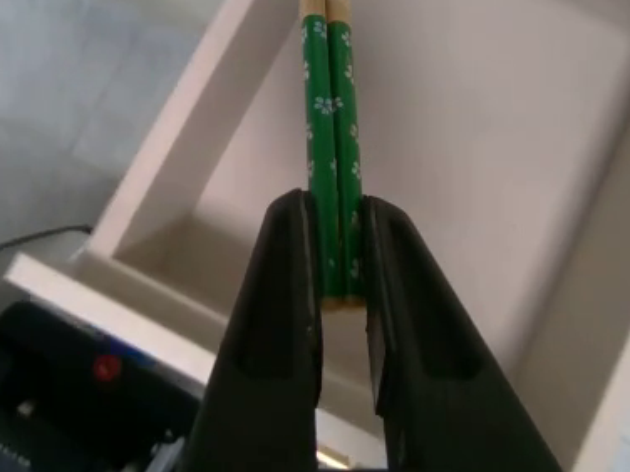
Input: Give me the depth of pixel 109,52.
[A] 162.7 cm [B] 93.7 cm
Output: [B]
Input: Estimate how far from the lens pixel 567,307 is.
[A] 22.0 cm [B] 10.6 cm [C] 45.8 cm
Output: [C]
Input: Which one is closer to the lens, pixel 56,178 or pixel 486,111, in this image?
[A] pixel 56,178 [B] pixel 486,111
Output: [B]
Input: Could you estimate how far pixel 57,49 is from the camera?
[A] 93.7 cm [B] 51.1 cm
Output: [A]
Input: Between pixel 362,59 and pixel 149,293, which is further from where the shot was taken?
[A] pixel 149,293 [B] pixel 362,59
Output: [B]
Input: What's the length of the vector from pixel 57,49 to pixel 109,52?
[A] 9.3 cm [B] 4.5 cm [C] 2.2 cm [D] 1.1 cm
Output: [A]
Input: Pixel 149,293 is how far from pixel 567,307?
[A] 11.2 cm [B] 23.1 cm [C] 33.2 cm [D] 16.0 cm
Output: [C]
